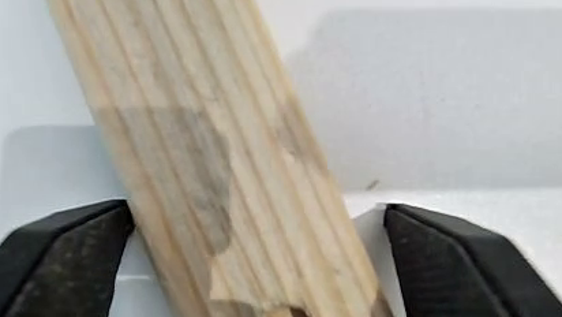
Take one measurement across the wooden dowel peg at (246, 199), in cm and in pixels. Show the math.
Real size ≈ 4.2 cm
Edge pixels: (147, 242), (325, 166)
Apparent size = √((325 - 147)² + (242 - 166)²) = 194 px
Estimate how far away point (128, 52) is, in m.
0.09
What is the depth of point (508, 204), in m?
0.10
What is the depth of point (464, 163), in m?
0.10
